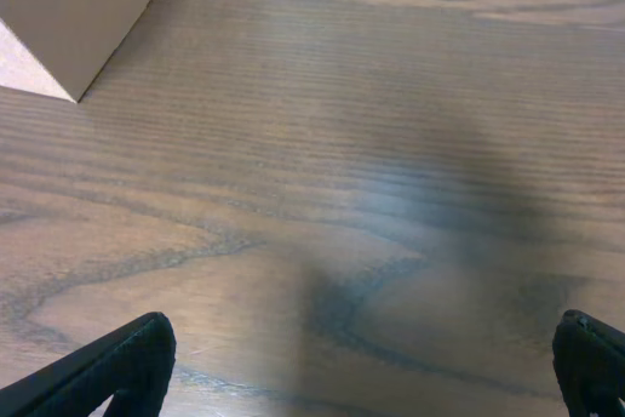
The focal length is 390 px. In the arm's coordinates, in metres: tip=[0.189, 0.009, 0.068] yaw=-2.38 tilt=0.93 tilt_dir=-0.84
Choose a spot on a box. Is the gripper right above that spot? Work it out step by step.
Box: at (61, 32)
Spot straight below the gripper: (353, 373)
Offset right in the image ≈ -0.154 m
Offset up in the image ≈ 0.158 m
Image right, in the arm's axes = (cos(yaw), sin(yaw)) = (cos(-2.38), sin(-2.38)) = (-0.724, -0.690)
Image up, in the arm's axes = (-sin(yaw), cos(yaw)) = (0.690, -0.724)
Move = offset right × image right + offset up × image up = -0.154 × (-0.724, -0.690) + 0.158 × (0.690, -0.724) = (0.221, -0.008) m
New position = tip + move = (0.189, 0.009) + (0.221, -0.008) = (0.410, 0.001) m
Length of the move = √(0.221² + (-0.008)²) = 0.221 m
Lined up (within 0.02 m)? 0.221 ≥ 0.02, so no
